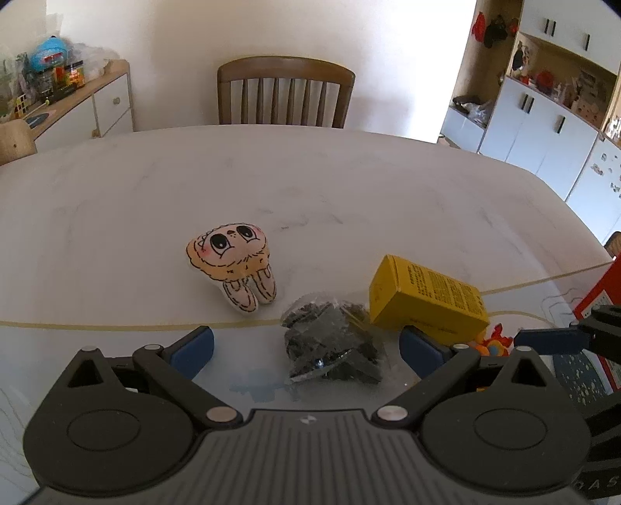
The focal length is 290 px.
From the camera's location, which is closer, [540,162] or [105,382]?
[105,382]

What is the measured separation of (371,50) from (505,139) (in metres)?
1.738

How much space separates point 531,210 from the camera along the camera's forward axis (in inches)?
13.35

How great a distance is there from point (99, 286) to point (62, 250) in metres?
0.068

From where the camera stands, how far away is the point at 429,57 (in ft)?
2.890

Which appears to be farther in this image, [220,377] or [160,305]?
[160,305]

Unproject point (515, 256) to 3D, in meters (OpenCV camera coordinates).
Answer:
(0.217, -0.002, 0.251)

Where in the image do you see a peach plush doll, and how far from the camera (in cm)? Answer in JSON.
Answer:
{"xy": [232, 268], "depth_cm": 15.8}

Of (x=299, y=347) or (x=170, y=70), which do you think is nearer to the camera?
(x=299, y=347)

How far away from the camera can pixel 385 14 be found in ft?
2.422

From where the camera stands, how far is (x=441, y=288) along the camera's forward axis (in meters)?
0.152

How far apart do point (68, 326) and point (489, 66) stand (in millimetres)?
3396

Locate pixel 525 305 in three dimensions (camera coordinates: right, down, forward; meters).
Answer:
(0.193, 0.041, 0.204)

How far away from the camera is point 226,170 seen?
0.914ft

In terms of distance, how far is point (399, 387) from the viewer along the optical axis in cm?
14.8

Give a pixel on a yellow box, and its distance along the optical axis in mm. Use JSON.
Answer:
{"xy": [426, 300], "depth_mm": 140}

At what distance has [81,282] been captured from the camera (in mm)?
163

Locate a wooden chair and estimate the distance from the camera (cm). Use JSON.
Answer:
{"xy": [286, 68], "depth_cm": 78.5}

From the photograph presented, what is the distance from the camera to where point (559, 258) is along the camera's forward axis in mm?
267

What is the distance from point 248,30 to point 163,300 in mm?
955
